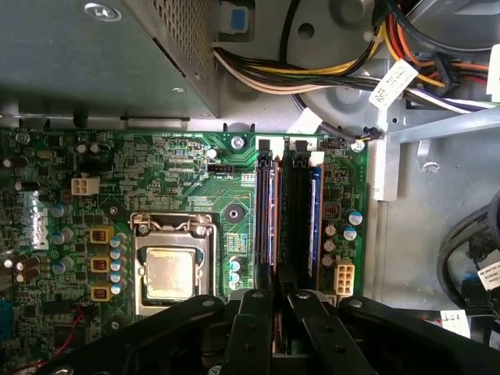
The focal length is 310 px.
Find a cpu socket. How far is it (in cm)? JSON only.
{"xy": [174, 263], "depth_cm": 18.9}
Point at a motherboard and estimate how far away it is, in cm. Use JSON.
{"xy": [123, 224], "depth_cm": 19.2}
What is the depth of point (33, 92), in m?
0.130
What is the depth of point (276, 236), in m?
0.158
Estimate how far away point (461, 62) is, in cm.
17.9
